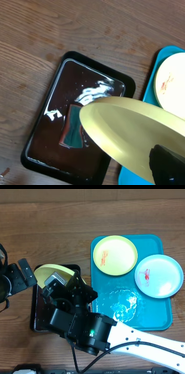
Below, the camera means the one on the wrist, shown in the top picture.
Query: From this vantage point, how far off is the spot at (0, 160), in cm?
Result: Estimated at 34.1 cm.
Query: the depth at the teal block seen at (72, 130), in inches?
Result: The camera is 15.5 in from the teal block seen at (72, 130).
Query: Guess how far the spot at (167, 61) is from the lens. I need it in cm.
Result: It's roughly 47.8 cm from the lens.
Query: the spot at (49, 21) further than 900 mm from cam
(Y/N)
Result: N
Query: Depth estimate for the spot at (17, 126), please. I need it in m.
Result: Depth: 0.359 m.
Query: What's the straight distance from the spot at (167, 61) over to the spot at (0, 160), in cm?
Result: I'd say 48.6 cm.
